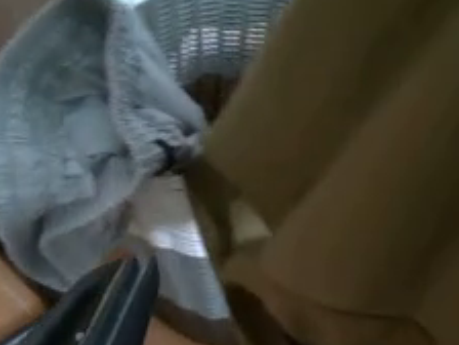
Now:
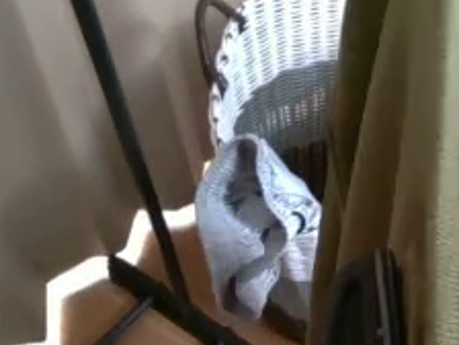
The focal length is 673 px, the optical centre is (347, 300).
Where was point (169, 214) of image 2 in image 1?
hidden
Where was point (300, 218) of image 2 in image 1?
[166, 151]
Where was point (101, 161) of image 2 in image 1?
out of view
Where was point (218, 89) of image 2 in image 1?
out of view
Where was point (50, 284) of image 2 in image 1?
out of view
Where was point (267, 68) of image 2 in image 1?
out of view
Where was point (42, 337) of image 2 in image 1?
out of view
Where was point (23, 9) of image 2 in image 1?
out of view
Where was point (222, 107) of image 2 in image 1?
out of view
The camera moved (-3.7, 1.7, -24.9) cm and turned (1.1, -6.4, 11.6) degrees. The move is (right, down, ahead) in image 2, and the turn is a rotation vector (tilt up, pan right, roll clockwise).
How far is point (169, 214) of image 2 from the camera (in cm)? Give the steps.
Same point in image 1: hidden, so can't triangulate
Estimated depth ≈ 126.6 cm
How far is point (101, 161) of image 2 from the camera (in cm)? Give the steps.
Same point in image 1: out of view, so can't triangulate
Estimated depth ≈ 105.5 cm
